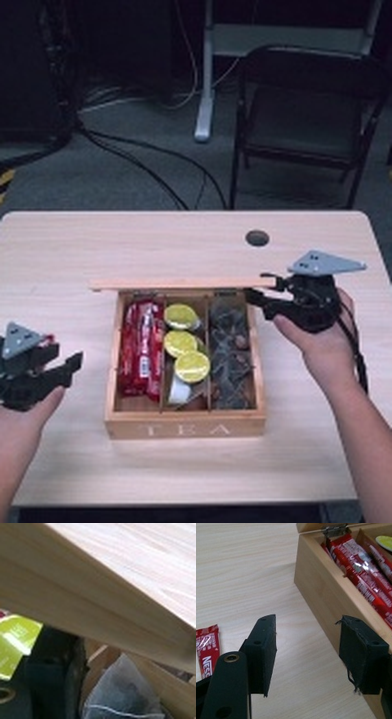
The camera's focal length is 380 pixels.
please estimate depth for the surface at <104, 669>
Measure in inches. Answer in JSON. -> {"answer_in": 8.9}
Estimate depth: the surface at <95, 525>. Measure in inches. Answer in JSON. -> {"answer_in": 18.4}
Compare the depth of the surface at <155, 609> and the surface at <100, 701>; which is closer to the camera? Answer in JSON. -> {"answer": "surface at <155, 609>"}
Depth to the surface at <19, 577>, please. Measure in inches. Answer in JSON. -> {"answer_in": 2.3}
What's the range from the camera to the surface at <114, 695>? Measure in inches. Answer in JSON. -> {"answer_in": 7.9}
